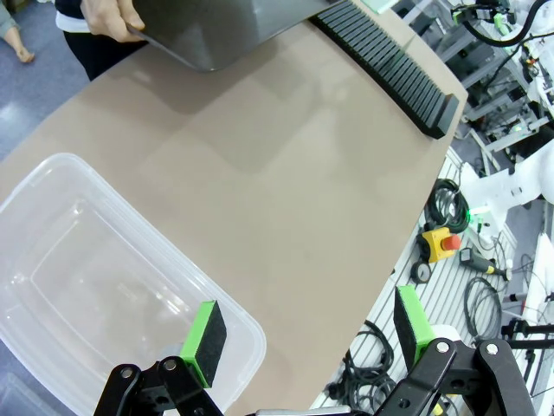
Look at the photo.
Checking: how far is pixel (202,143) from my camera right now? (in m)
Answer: 0.466 m
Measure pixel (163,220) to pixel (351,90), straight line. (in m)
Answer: 0.460 m
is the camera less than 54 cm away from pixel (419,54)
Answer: no
